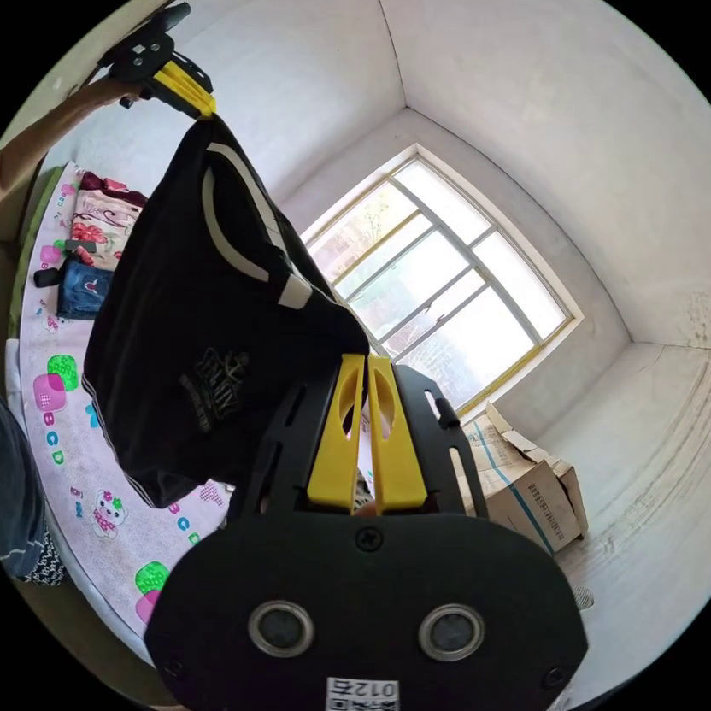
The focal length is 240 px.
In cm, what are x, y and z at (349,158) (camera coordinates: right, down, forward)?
(-10.6, -252.7, 247.7)

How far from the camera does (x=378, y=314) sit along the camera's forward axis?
9.514 ft

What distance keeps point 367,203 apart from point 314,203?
2.265 ft

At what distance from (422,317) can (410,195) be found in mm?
1576

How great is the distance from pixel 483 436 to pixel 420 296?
5.492ft

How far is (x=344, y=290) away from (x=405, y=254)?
889 mm

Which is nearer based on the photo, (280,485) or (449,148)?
(280,485)

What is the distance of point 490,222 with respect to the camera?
2303 millimetres

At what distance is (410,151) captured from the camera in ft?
7.589

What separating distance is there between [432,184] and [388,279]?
1.405 metres

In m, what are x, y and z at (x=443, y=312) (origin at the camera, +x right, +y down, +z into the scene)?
(1.008, -0.498, 2.628)

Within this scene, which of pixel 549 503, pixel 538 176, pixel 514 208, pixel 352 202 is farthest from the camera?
pixel 352 202

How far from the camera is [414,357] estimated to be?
279.4 centimetres

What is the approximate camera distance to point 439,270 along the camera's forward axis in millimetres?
2590

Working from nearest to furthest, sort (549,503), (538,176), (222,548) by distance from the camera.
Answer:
(222,548) → (549,503) → (538,176)

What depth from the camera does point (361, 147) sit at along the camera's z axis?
240.0 centimetres

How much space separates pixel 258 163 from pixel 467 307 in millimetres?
2863

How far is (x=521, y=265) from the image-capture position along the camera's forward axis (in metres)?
2.264

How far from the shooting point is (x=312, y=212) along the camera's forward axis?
2745 millimetres

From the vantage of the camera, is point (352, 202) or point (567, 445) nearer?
point (567, 445)

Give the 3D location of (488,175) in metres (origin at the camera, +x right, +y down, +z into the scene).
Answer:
(1.498, -2.054, 2.014)

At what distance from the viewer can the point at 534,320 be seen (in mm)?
2282
